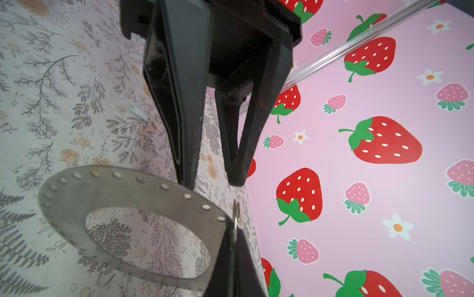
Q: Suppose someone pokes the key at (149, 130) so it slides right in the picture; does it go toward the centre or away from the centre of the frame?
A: Toward the centre.
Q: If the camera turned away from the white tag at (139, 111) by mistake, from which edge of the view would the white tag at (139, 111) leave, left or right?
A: Left.
